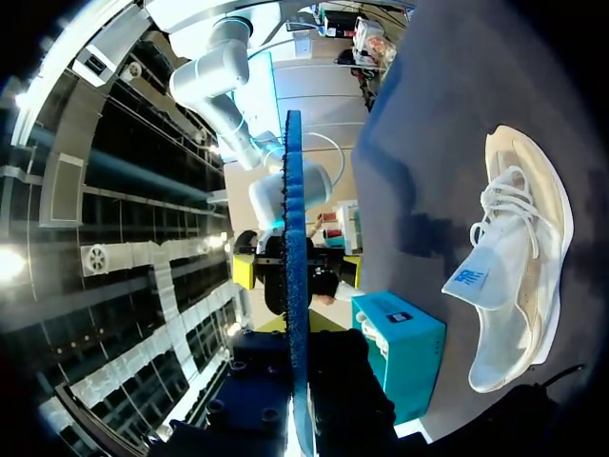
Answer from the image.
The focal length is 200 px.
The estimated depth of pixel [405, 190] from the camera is 47.3 centimeters.
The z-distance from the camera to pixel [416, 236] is 44.4 centimeters.
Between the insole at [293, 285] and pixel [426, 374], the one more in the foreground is the insole at [293, 285].
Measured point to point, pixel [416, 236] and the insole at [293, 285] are 47.3 centimeters apart.
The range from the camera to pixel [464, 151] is 22.8 centimeters.
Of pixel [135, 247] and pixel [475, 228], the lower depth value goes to pixel [475, 228].
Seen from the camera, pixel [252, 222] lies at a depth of 225.5 centimeters.
